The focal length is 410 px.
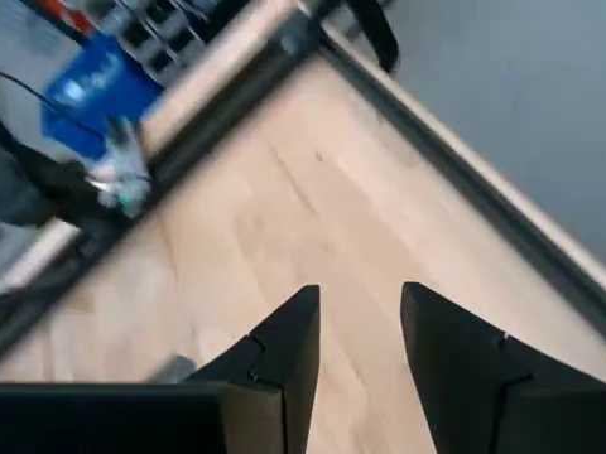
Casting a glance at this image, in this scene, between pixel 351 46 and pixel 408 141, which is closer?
pixel 408 141

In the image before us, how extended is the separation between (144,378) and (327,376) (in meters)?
0.239

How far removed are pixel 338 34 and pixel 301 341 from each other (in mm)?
463

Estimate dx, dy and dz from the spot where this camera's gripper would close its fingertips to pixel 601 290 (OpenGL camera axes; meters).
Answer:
(0.169, -0.020, -0.133)

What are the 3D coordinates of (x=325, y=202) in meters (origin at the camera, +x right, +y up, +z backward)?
(0.023, 0.025, -0.411)

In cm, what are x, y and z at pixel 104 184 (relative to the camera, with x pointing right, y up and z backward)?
(-26.0, 5.5, -54.5)

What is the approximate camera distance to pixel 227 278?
0.450 m

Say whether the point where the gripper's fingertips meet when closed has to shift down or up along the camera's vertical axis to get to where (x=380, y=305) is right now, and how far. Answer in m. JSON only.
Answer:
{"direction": "down", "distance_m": 0.047}

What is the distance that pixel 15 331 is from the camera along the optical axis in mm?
627

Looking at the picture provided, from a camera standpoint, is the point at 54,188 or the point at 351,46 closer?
the point at 351,46

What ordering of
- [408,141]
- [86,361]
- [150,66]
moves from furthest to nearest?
[150,66] → [86,361] → [408,141]

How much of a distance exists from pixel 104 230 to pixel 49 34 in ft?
7.565

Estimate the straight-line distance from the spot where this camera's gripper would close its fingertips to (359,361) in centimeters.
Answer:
24.4

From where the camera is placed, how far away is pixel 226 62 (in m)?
0.588

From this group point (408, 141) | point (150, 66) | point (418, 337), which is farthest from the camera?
point (150, 66)

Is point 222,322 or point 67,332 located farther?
point 67,332

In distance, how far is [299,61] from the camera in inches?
19.53

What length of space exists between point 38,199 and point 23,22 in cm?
235.2

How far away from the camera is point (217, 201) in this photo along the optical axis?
1.657ft

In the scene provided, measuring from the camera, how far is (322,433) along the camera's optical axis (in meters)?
0.329

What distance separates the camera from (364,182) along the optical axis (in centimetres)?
39.3

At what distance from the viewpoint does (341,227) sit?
38.9cm

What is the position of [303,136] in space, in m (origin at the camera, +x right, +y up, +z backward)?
(0.001, 0.101, -0.461)

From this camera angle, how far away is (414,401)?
0.975 ft

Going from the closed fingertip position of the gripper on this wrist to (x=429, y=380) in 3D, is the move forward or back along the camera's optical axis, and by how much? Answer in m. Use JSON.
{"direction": "back", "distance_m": 0.024}

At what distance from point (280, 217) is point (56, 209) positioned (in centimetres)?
28.4

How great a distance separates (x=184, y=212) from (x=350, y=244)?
251 mm
